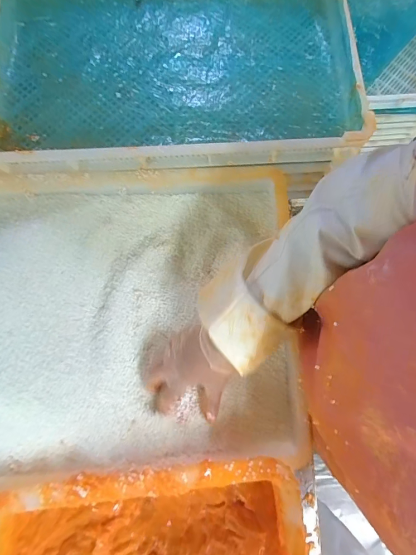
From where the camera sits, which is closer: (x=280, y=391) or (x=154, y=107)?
(x=280, y=391)

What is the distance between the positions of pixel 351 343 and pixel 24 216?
0.49 m

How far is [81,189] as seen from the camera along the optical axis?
53.9 centimetres

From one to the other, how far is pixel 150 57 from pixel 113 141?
0.17m

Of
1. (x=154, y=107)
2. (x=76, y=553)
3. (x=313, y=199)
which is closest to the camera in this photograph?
(x=313, y=199)

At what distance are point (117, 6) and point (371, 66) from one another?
70.6cm

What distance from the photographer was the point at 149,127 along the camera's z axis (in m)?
0.52

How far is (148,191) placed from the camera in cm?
54.3

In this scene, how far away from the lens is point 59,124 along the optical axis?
54.0cm

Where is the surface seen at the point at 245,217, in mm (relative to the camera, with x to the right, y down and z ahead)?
(65, -99, 534)

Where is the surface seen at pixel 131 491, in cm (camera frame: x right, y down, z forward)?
(-7.9, 23.2, 39.5)

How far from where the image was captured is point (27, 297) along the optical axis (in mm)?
495

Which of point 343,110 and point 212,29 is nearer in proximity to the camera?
point 343,110

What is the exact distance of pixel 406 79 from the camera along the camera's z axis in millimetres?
862

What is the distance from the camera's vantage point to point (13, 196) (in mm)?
557

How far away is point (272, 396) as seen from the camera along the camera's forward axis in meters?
0.47

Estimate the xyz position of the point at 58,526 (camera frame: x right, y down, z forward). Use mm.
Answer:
(-179, 307, 466)

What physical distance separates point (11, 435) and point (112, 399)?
0.372 feet

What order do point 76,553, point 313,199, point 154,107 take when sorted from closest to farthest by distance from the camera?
point 313,199, point 76,553, point 154,107

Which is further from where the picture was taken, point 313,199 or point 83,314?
point 83,314

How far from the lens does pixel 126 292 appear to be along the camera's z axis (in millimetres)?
522

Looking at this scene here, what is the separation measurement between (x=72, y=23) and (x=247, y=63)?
31.1 cm

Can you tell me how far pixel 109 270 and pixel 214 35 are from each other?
1.417 ft
